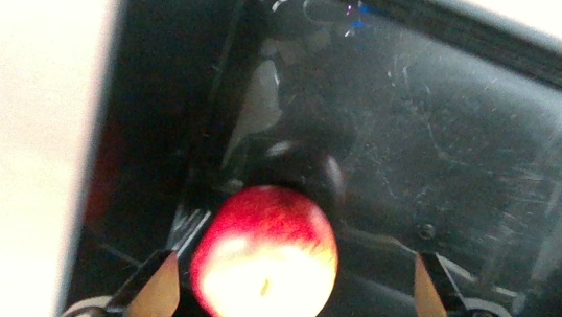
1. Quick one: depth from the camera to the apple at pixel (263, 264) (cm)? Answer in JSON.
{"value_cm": 19}
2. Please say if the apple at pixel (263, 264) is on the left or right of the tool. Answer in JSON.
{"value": "left"}
